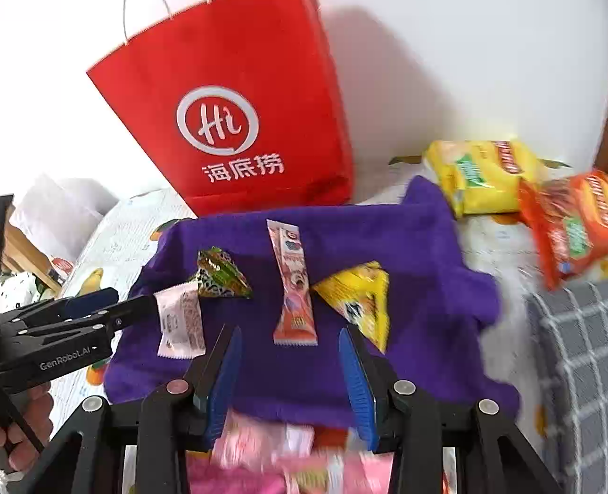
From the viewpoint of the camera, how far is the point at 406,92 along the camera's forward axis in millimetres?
329

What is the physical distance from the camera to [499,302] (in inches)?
7.52

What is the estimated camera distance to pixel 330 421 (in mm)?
176

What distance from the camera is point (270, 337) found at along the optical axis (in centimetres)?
26.0

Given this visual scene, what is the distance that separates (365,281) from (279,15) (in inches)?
8.54

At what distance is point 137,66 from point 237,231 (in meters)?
0.220

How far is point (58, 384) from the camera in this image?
0.265 metres

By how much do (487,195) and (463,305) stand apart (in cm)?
15.0

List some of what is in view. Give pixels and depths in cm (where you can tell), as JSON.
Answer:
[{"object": "red paper bag", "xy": [237, 126], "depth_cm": 26.1}, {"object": "grey checked cloth", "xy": [604, 361]}, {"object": "pink stick", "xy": [293, 286], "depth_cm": 26.3}, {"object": "pale pink packet", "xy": [183, 319], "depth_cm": 26.9}]

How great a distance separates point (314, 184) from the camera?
0.325 metres

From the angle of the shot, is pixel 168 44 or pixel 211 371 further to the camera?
pixel 168 44

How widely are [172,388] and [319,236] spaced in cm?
26.1

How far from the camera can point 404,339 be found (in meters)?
0.231

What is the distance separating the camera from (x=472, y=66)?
10.88 inches

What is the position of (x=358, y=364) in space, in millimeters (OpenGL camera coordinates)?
(17, -37, -85)

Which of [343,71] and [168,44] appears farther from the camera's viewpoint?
[343,71]

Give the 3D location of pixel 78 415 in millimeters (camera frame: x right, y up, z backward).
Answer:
(-56, -42, -46)

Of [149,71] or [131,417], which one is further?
[149,71]
